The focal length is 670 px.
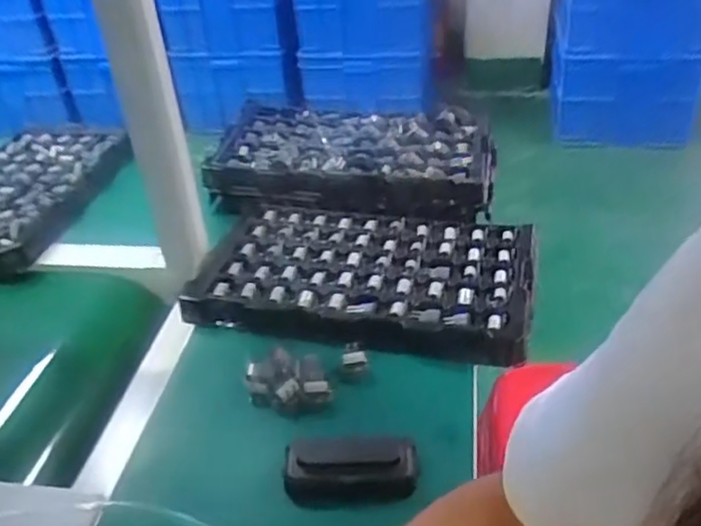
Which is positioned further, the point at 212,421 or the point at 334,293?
the point at 334,293

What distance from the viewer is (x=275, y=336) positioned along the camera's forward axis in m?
0.690

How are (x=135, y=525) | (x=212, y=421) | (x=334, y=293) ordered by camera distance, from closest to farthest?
1. (x=135, y=525)
2. (x=212, y=421)
3. (x=334, y=293)

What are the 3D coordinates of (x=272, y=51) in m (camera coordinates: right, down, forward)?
(-0.308, -0.835, 2.632)

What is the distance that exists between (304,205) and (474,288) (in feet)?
0.872

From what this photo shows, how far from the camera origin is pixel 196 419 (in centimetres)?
59.9

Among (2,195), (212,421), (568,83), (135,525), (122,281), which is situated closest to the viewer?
(135,525)

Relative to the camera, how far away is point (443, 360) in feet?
2.149

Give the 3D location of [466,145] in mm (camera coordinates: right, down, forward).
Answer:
(158, -161, 910)

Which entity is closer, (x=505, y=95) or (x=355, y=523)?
(x=355, y=523)

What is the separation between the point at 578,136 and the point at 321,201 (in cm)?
176.3

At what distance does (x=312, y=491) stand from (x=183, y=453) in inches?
4.57

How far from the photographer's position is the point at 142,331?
2.921 feet

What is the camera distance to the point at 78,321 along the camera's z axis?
88.3 centimetres

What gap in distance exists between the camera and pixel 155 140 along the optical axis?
723mm

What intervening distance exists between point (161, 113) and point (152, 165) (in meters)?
0.075

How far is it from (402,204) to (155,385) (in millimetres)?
372

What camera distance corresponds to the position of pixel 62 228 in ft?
3.006

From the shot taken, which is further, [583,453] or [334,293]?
[334,293]

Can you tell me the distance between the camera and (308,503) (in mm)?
532

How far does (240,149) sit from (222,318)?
0.969 feet

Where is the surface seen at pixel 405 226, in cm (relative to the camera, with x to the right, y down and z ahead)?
(6.8, -4.5, 81.4)

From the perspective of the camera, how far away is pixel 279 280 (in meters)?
0.739
